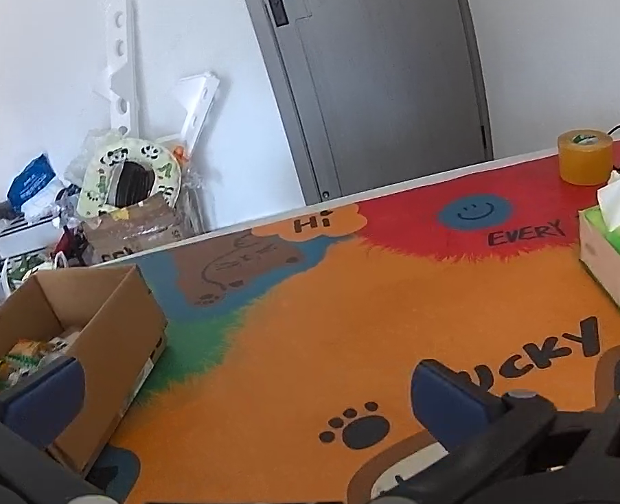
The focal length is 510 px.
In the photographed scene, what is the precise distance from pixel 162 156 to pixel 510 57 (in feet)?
4.23

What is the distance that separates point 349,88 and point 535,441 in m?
2.04

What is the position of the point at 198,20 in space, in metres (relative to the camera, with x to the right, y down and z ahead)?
(-0.414, -0.902, 1.822)

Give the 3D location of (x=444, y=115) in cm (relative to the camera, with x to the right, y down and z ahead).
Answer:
(57.6, -56.8, 206.5)

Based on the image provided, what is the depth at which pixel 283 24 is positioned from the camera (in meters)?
1.85

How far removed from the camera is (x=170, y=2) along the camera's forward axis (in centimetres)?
177.8

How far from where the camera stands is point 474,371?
0.39 m

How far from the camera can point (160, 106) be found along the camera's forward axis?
196.0 cm

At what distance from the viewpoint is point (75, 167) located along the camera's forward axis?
5.824ft

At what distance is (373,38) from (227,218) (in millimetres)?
986

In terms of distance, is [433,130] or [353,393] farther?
[433,130]

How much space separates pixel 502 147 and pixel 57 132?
6.189ft

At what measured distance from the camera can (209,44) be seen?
187.0 cm

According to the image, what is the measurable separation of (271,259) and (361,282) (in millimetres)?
138

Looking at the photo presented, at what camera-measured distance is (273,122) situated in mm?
2038

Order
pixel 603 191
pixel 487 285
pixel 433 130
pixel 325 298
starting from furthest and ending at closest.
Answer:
pixel 433 130, pixel 325 298, pixel 487 285, pixel 603 191

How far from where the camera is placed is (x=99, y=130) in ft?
6.09

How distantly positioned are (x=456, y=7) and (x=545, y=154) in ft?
4.73

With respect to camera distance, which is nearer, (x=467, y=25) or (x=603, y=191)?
(x=603, y=191)

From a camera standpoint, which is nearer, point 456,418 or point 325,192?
point 456,418

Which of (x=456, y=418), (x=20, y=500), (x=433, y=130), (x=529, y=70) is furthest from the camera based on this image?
(x=433, y=130)

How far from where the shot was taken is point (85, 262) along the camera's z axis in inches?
83.59

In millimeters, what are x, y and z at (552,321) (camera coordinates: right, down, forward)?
(215, 60, 415)
